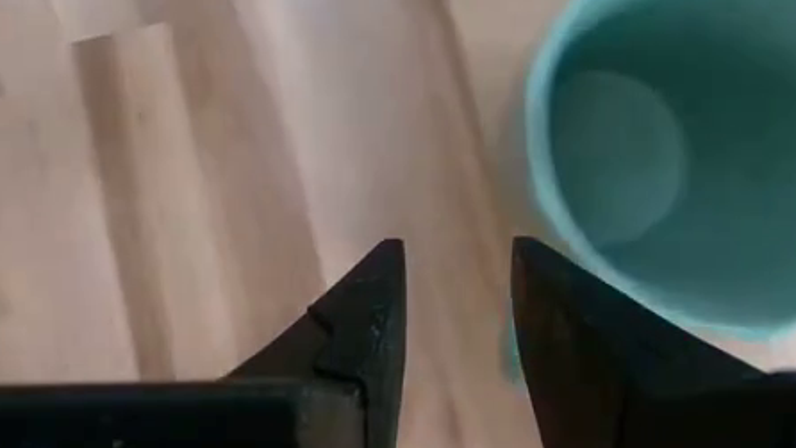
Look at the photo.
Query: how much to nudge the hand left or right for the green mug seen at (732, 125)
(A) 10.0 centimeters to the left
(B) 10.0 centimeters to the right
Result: (B) 10.0 centimeters to the right
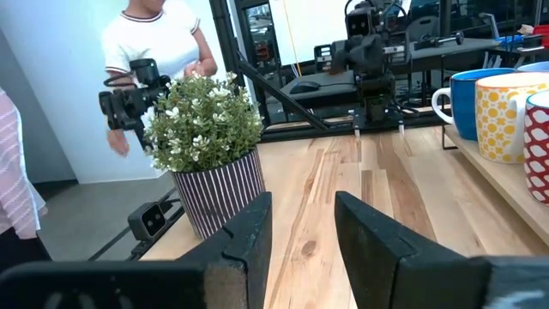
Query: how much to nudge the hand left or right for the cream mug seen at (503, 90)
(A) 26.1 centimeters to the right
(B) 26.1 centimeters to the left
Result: (A) 26.1 centimeters to the right
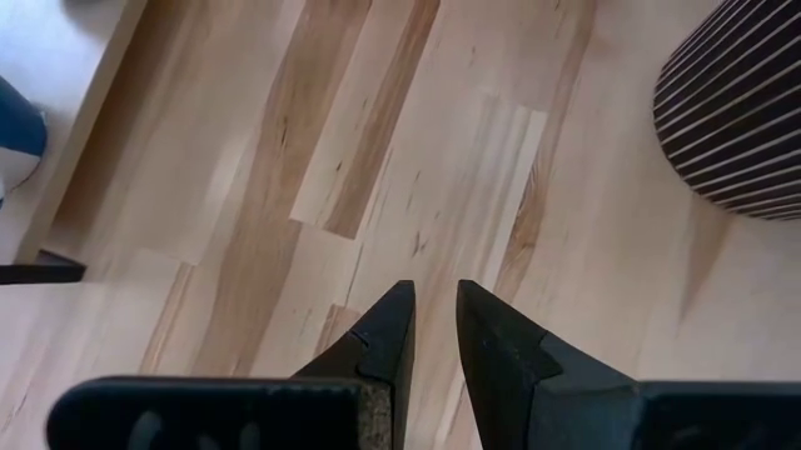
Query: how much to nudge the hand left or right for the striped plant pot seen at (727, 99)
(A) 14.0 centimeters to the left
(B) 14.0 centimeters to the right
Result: (B) 14.0 centimeters to the right
